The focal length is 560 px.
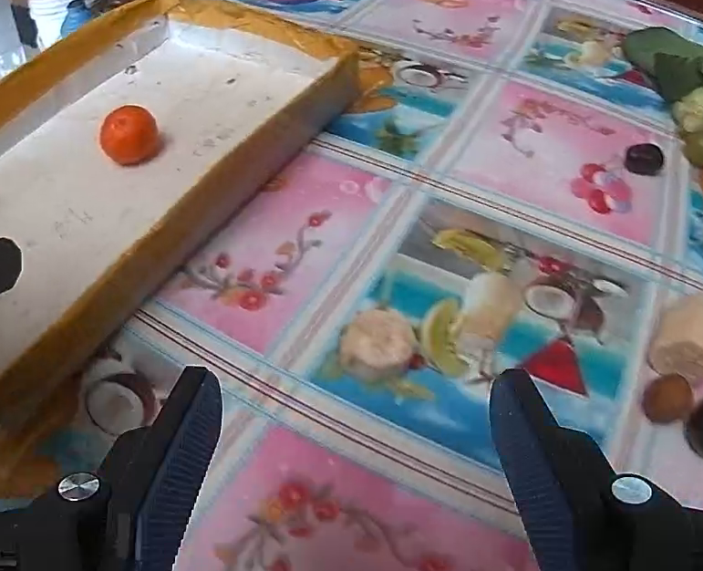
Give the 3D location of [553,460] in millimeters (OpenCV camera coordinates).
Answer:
(33, 29, 85)

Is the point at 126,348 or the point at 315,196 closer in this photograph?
the point at 126,348

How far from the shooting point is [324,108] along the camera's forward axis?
0.32 metres

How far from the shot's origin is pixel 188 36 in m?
0.39

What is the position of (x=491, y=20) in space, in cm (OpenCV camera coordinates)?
(12.6, -23.5, 45.1)

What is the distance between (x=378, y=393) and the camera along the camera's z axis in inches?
8.87

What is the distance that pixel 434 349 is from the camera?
0.783ft

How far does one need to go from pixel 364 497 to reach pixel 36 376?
136 millimetres

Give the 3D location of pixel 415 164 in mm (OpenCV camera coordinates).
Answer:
(37, -69, 315)

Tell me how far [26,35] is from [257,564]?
258.8cm

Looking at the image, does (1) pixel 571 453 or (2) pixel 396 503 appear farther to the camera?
(2) pixel 396 503

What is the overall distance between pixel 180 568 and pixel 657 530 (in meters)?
0.16

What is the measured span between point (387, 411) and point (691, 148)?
27.8 centimetres

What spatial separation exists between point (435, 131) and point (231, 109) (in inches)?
5.21

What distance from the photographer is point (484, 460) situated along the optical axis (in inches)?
8.11

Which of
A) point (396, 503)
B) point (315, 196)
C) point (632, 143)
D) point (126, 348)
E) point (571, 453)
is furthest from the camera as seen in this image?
point (632, 143)

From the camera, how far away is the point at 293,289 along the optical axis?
0.26m

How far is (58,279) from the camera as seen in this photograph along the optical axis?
0.844ft

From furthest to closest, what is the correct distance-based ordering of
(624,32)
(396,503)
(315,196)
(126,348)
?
1. (624,32)
2. (315,196)
3. (126,348)
4. (396,503)

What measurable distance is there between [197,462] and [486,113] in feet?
1.03

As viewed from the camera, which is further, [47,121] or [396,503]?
[47,121]

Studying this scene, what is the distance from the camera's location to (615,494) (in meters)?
0.07

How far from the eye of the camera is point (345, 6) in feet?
1.52
